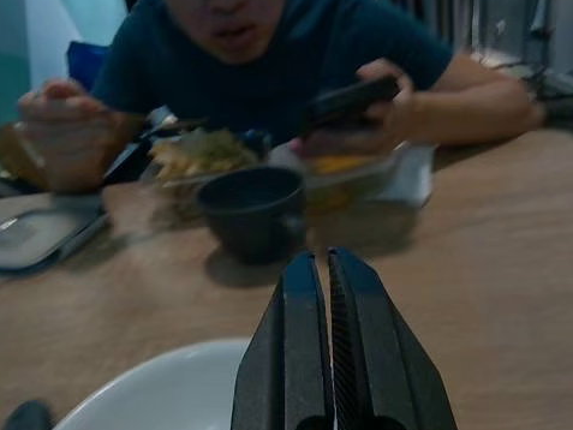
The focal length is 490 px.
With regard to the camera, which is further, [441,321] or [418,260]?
[418,260]

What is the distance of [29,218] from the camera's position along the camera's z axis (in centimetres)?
57.9

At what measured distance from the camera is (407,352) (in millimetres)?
79

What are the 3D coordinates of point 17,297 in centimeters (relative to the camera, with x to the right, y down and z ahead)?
(-24.6, 7.5, 43.9)

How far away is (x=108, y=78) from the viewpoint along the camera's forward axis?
2.306 ft

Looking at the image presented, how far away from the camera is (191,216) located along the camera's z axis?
53.0 cm

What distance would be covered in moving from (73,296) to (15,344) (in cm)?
6.4

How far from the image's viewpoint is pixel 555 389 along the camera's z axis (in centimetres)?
26.8

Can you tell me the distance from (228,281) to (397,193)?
196 mm

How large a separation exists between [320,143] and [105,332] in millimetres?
237

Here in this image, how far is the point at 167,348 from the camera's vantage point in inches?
13.59

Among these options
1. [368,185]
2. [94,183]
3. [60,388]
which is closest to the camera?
[60,388]

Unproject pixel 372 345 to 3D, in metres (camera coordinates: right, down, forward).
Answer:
(0.013, 0.020, 0.077)

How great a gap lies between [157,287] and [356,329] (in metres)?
0.36

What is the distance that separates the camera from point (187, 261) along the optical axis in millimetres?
455

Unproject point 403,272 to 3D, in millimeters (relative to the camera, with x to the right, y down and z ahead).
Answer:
(91, 45, 388)

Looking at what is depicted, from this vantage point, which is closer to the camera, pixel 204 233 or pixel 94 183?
pixel 204 233

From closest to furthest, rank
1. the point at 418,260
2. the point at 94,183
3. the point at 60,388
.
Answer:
the point at 60,388 → the point at 418,260 → the point at 94,183

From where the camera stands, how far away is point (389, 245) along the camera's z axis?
429mm

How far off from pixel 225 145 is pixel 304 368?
1.727 feet

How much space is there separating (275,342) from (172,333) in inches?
11.81

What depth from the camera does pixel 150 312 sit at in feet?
1.27
